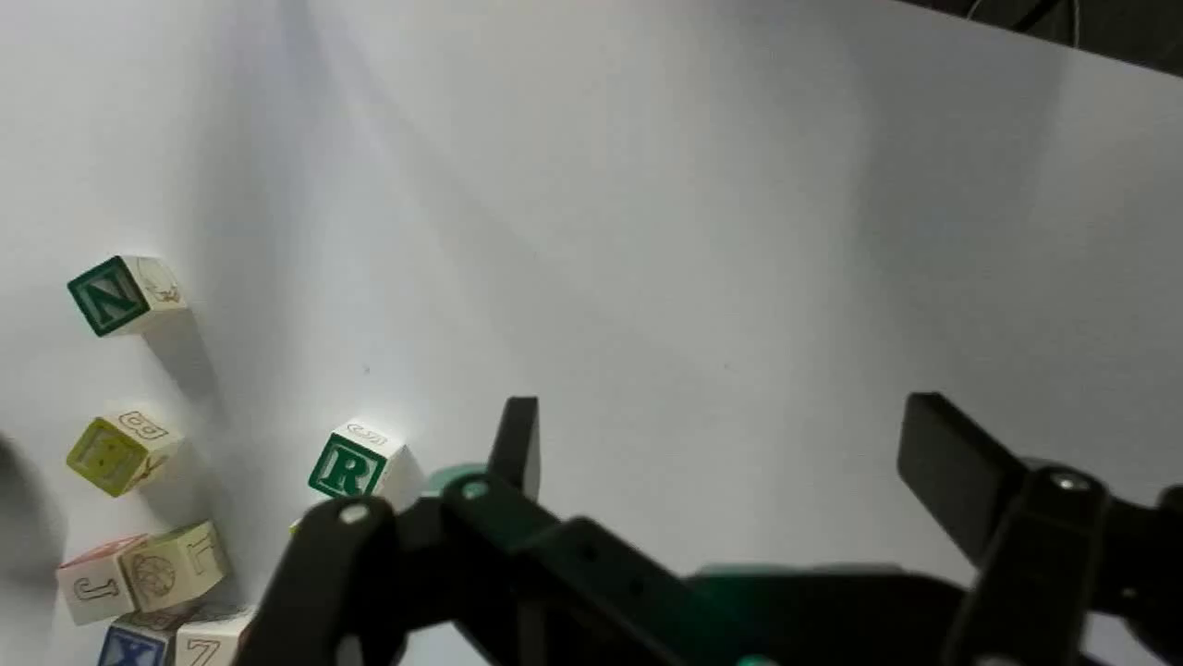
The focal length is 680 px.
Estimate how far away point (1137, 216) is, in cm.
34.1
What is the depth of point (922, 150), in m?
0.339
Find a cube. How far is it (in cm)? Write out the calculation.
Pixel: (92, 581)
Opposite edges: (98, 547), (117, 614)
Size in the image = sqrt((117 - 98)^2 + (614 - 547)^2) = 70 px
Real size: about 3.4 cm
Distance = focal length * real size / size in the image = 680 * 3.4 / 70 = 33.0 cm
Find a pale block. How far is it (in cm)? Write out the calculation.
Pixel: (174, 565)
Opposite edges: (164, 534), (186, 600)
Size in the image = sqrt((186 - 164)^2 + (600 - 534)^2) = 70 px
Real size: about 3.4 cm
Distance = focal length * real size / size in the image = 680 * 3.4 / 70 = 33.0 cm
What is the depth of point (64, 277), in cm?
34.7
